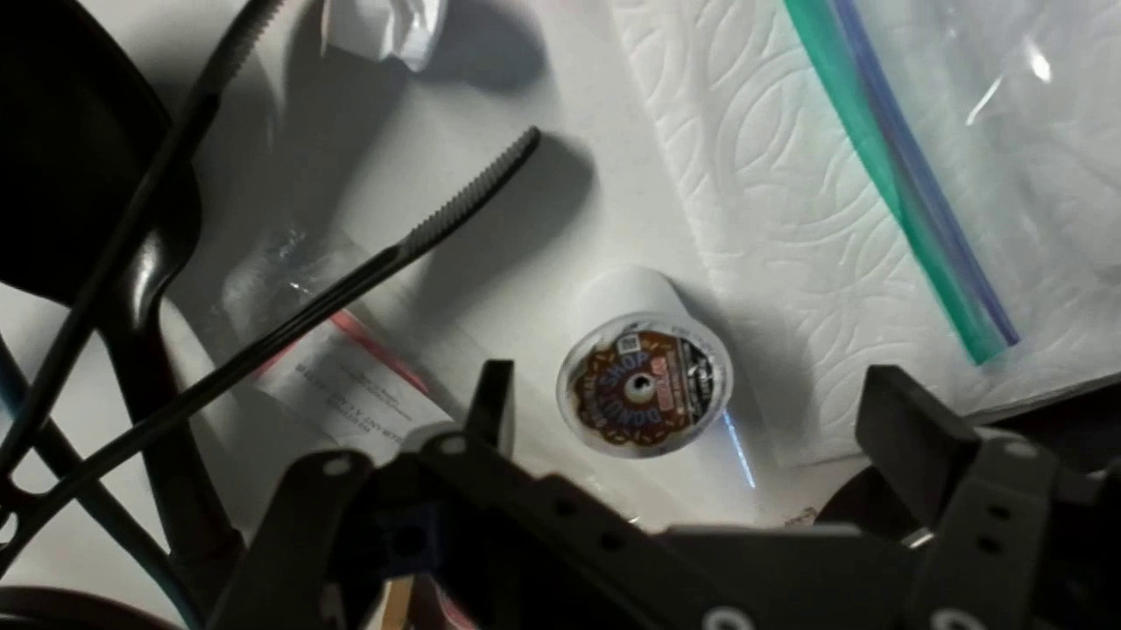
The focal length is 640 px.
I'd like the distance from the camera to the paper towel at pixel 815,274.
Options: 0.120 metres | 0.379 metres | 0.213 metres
0.213 metres
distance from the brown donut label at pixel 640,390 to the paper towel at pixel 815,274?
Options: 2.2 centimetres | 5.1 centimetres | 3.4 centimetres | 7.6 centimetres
7.6 centimetres
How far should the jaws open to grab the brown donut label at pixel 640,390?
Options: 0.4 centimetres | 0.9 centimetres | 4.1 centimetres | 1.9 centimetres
4.1 centimetres
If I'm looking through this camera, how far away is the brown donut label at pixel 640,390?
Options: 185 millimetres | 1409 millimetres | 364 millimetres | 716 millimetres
185 millimetres
